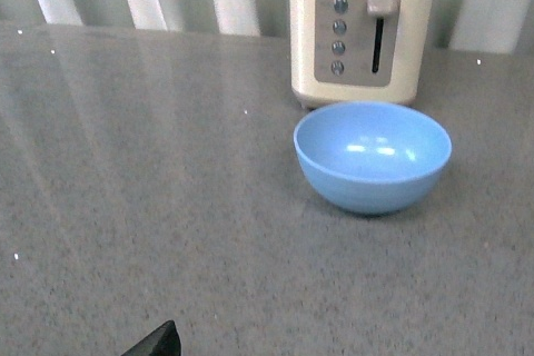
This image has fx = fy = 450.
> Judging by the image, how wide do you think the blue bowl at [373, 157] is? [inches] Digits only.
4.9
